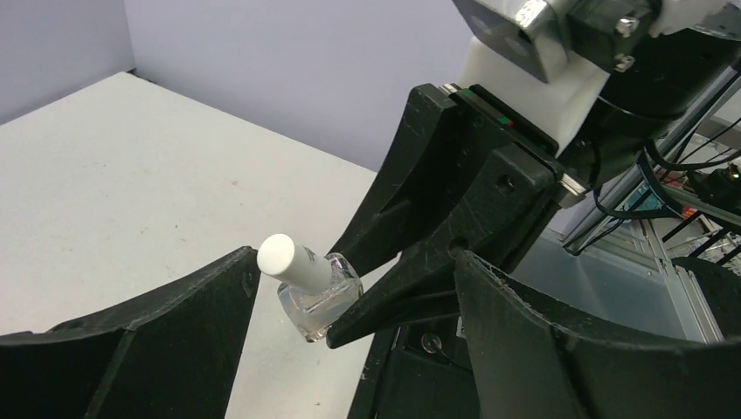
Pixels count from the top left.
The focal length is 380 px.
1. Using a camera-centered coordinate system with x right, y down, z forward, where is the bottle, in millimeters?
(-19, 31, 153)
